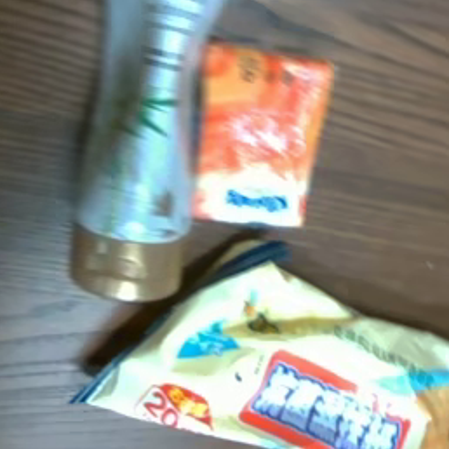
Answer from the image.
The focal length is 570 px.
Question: Measure longest side of the snack bag seen at [267, 89]. Use cm. Leave out the unit.
Answer: 7.3

Question: gripper aperture needed for the snack bag seen at [267, 89], in cm? Leave out the unit.
Answer: 4.8

